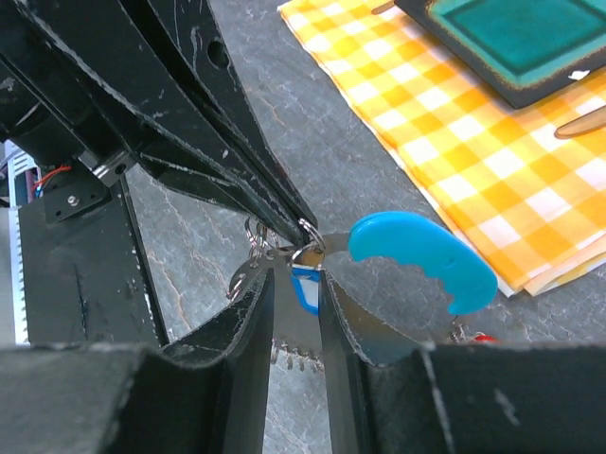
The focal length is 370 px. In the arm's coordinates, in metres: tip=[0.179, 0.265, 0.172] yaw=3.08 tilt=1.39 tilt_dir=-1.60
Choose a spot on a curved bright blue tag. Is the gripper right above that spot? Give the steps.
Curved bright blue tag: at (402, 236)
Where the gripper would land: (307, 303)
Gap right in the image ≈ 0.046 m
Gap up in the image ≈ 0.022 m
Image right, in the arm's axes = (cos(yaw), sin(yaw)) = (cos(3.08), sin(3.08)) = (-0.998, 0.062)
Image up, in the arm's axes = (-sin(yaw), cos(yaw)) = (-0.062, -0.998)
Move = gap right × image right + gap up × image up = 0.046 × (-0.998, 0.062) + 0.022 × (-0.062, -0.998) = (-0.047, -0.019) m
Goal = tip + move = (0.179, 0.265) + (-0.047, -0.019) = (0.132, 0.246) m
Length of the move = √((-0.047)² + (-0.019)²) = 0.051 m
Lined up (within 0.02 m)? 0.051 ≥ 0.02, so no
